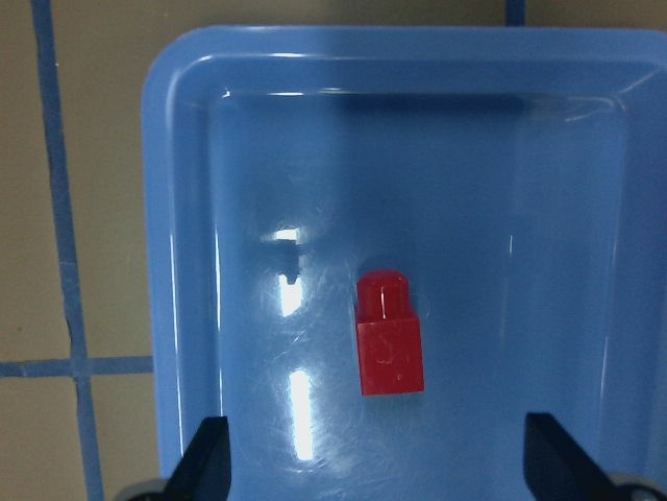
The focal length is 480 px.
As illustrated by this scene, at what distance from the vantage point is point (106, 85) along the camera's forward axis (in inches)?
9.61

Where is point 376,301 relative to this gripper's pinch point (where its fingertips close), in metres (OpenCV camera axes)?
(0.008, -0.033, 0.079)

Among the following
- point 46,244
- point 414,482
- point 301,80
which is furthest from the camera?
point 414,482

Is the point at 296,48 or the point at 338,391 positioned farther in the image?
the point at 338,391

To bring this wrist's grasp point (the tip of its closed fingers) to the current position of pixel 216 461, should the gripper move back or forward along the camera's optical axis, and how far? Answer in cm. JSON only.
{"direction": "back", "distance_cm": 3.0}

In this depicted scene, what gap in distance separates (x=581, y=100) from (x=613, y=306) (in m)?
0.110

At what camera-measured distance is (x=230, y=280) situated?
259 millimetres

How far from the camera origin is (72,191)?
0.826 ft

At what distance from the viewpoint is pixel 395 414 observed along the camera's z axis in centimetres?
27.4

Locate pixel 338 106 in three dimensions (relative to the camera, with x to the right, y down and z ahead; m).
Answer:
(0.001, -0.074, 0.247)

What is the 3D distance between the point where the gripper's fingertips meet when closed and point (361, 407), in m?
0.116

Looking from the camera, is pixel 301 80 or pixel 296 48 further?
pixel 301 80

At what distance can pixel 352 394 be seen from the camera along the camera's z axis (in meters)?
0.271

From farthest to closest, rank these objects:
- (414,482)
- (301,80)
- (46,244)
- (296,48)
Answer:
(414,482) → (46,244) → (301,80) → (296,48)

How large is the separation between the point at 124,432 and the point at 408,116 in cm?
23.3

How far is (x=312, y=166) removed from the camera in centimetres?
25.2

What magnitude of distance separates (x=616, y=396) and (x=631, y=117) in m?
0.149

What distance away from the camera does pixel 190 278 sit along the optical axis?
0.791 feet

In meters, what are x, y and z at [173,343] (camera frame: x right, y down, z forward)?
(-0.079, 0.044, 0.234)

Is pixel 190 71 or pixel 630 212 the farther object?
pixel 630 212

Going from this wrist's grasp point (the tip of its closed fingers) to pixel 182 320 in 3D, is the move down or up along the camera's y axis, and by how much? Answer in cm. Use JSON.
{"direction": "up", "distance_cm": 2.4}

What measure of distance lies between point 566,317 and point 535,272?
31 millimetres

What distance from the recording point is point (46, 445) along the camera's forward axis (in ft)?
0.897

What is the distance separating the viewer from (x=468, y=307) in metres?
0.265

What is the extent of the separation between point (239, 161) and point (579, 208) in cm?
18.2

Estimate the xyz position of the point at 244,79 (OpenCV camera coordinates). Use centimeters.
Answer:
(-4.4, -8.3, 23.3)

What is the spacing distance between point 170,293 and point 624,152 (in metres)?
0.240
